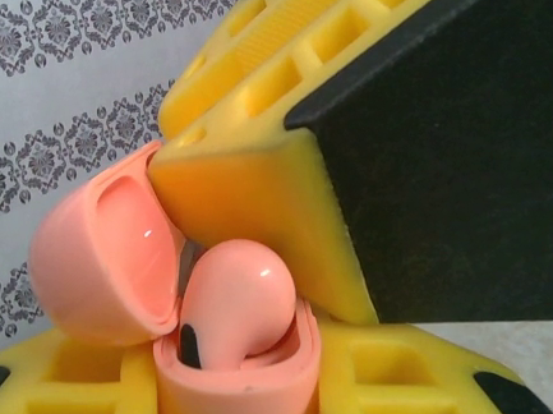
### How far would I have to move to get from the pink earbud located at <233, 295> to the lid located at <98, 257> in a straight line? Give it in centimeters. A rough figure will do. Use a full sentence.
The segment joining the pink earbud located at <233, 295> and the lid located at <98, 257> has a length of 2 cm.

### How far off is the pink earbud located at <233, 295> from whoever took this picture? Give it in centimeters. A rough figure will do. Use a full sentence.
The range from the camera to the pink earbud located at <233, 295> is 7 cm.

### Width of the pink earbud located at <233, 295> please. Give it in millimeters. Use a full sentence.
Edge to edge, the pink earbud located at <233, 295> spans 15 mm.

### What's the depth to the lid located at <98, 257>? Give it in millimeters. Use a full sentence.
The range from the camera to the lid located at <98, 257> is 64 mm.

